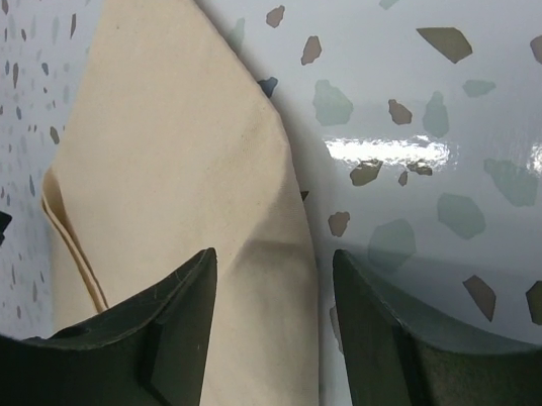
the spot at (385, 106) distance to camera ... 13.3 cm
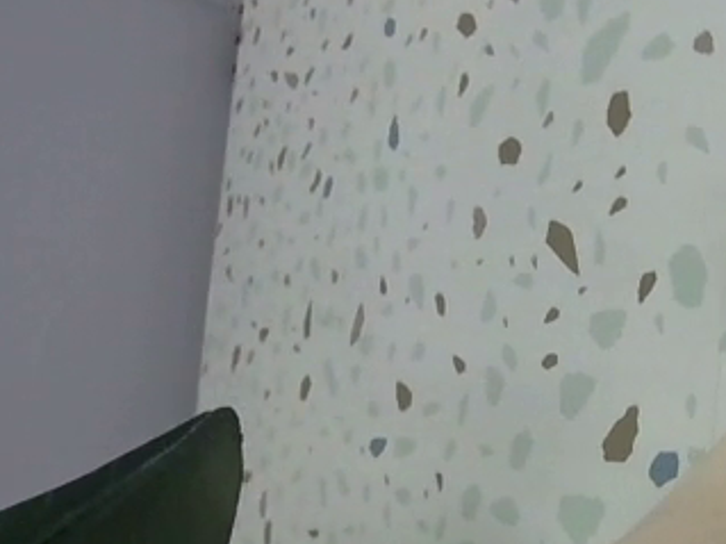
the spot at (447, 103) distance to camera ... 49.1 cm
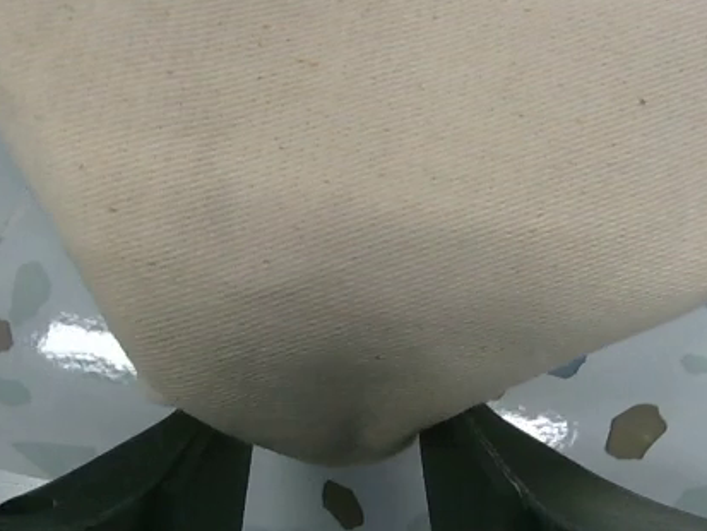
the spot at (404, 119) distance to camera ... 10.7 cm
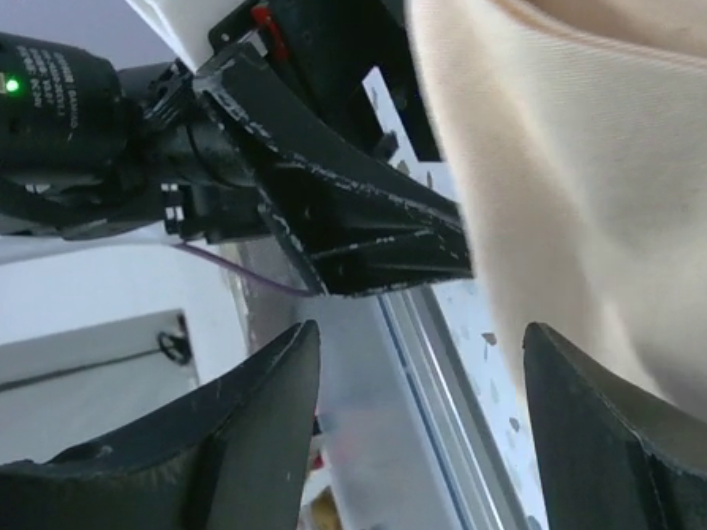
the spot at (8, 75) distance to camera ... 22.5 cm
